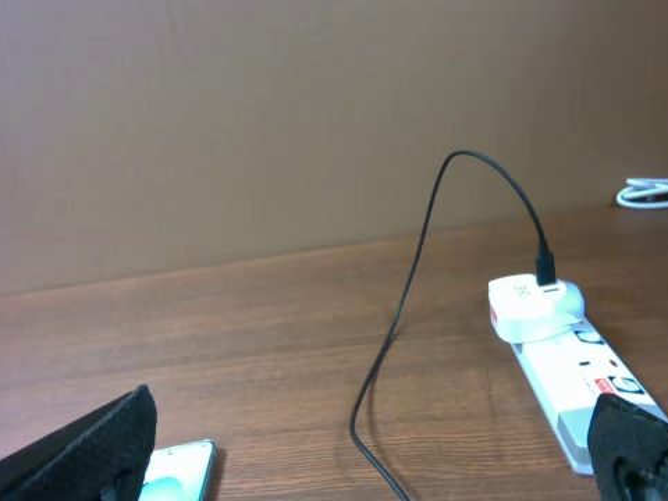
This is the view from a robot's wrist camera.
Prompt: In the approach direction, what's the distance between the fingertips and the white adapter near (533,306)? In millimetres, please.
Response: 221 millimetres forward.

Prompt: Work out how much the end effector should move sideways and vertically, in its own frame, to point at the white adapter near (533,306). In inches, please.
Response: Shift 4.7 inches right and 4.3 inches down.

